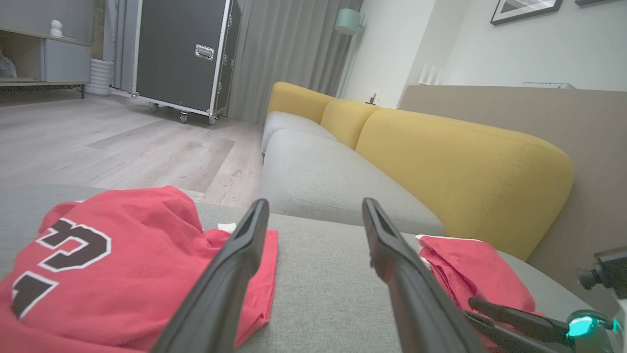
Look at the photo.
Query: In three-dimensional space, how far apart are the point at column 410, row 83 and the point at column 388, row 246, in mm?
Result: 2047 millimetres.
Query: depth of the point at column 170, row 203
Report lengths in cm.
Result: 25.5 centimetres.
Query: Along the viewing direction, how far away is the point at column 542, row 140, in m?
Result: 0.706 metres.
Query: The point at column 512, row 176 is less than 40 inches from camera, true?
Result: Yes.
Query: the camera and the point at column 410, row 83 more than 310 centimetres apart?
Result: No.
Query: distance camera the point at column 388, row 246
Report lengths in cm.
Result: 8.1 centimetres.
